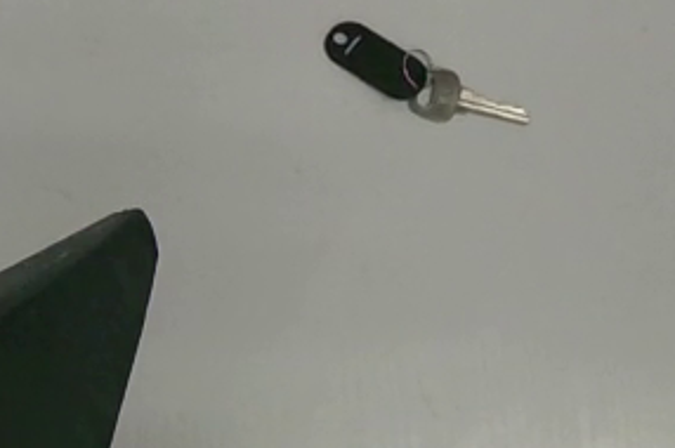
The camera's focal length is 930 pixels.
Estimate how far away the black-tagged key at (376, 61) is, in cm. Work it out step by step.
Actual size ≈ 4.8 cm
Edges: (328, 33), (421, 88)
Size in pixels = sqrt((421 - 328)^2 + (88 - 33)^2) = 108 px
Depth = focal length * actual size / size in pixels = 930 * 4.8 / 108 = 41.3 cm
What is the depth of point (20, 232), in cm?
35.1
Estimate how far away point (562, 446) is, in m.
0.357
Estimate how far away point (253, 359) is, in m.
0.349
